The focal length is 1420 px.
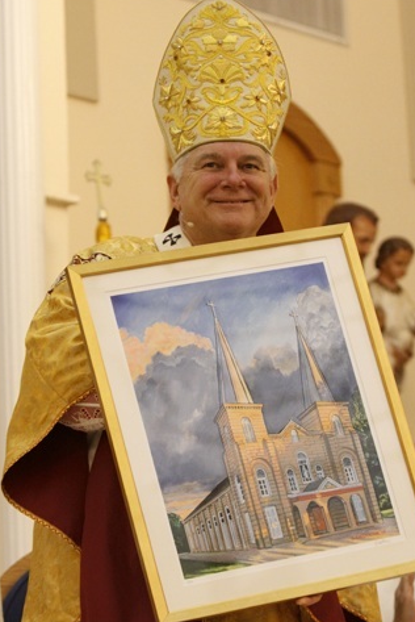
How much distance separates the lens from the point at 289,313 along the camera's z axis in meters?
2.93

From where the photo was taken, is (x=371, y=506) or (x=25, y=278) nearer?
(x=371, y=506)

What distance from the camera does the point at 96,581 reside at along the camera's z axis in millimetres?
2874

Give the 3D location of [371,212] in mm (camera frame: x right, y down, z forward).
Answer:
(1127, -679, 9777)

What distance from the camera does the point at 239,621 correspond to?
9.62 feet

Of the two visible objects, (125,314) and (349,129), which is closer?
(125,314)

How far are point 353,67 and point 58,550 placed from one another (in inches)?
328

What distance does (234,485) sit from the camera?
276 centimetres

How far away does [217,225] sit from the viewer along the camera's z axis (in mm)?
3065

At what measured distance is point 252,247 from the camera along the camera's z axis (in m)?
2.94

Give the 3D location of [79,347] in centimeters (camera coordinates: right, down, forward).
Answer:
(-27, 8, 298)

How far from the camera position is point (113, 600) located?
2856 mm

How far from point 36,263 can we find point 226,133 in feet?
9.24

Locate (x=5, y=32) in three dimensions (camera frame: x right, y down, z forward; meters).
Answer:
(-0.86, -1.18, 6.05)

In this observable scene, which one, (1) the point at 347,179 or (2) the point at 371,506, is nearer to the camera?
(2) the point at 371,506

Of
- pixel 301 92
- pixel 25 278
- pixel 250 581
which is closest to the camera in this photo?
pixel 250 581

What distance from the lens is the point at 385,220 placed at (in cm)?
1084

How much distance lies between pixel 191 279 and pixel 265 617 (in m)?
0.72

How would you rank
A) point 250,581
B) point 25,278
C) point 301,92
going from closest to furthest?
point 250,581
point 25,278
point 301,92

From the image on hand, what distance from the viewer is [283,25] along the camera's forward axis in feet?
34.3

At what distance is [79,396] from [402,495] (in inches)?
27.2

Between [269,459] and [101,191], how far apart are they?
633cm

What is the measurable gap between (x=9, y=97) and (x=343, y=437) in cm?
358
